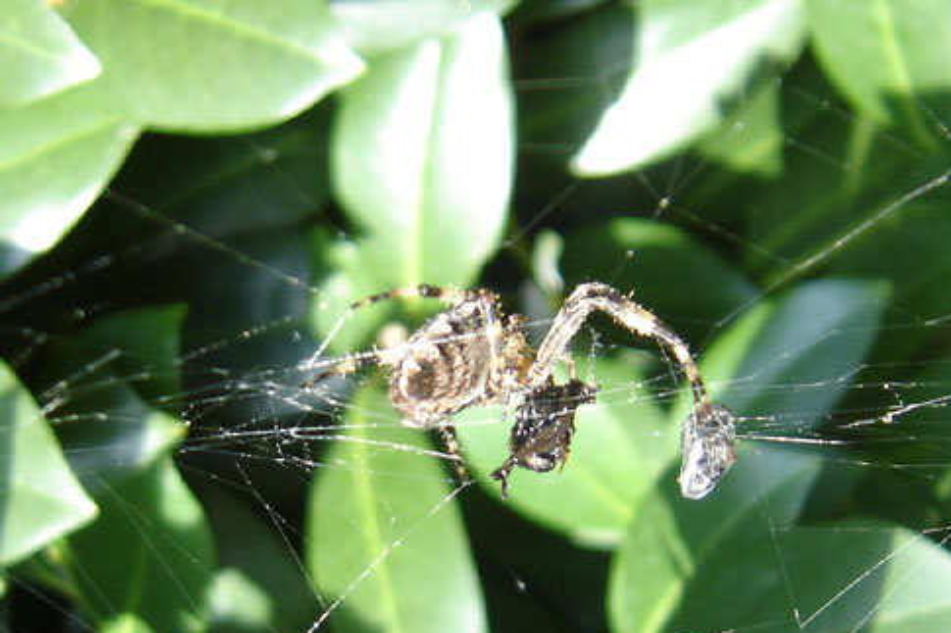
* **the spider distance from viewpoint (centimetres):** 16.0
* **distance from point (618, 267) to the sunlit leaf at (397, 579) (centimetres):** 4.1
* **the sunlit leaf at (397, 579) z distance from camera (centimetres):** 16.6
* **estimated depth of the green leaf at (787, 612) (centimetres):** 15.8
* **the green leaf at (787, 612) / the spider at (524, 377) distance (centimetres):** 3.5
* **distance camera to point (618, 267) (centimetres):** 17.6
